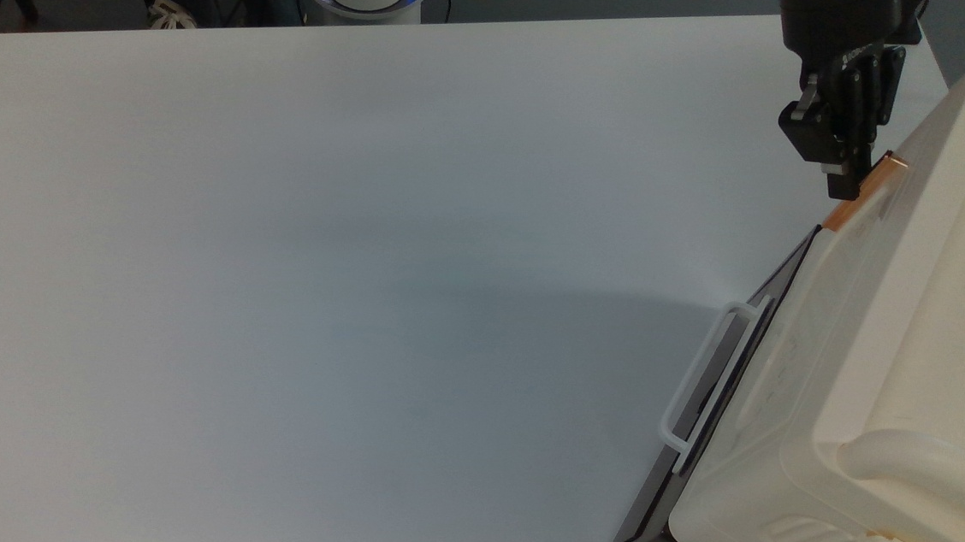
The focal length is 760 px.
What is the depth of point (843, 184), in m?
0.587
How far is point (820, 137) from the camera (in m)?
0.543
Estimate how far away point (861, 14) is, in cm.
50.6
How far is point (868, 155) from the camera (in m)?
0.591
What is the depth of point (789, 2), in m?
0.531
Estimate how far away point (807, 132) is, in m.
0.549
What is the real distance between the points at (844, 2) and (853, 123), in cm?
9.2
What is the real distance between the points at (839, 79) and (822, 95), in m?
0.016
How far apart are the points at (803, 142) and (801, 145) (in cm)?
0.5
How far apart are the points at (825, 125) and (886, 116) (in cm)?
8.5
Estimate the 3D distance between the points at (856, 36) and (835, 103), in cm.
5.0
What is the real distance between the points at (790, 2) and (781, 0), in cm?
1.2
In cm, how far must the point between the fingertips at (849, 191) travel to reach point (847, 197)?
1.5
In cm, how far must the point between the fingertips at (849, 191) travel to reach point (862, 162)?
2.4
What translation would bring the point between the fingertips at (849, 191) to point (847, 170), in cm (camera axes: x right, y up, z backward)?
-1.5, 1.2, 2.3
